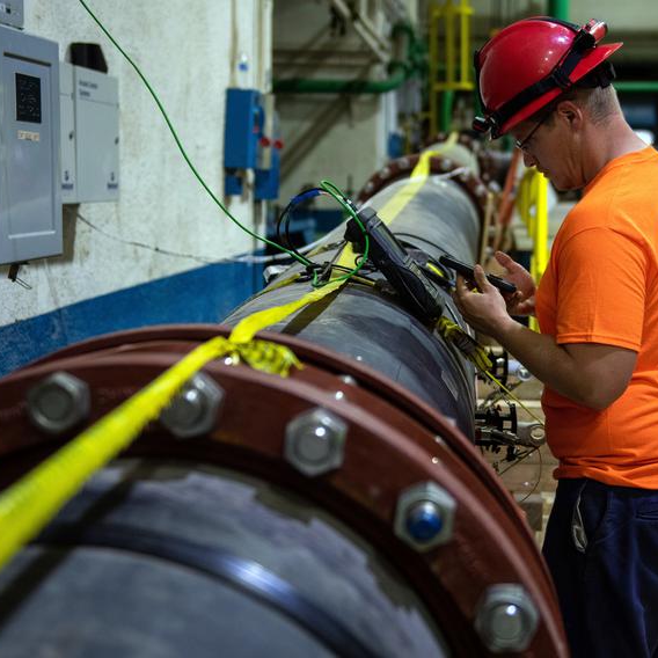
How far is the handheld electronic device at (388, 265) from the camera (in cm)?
159.9
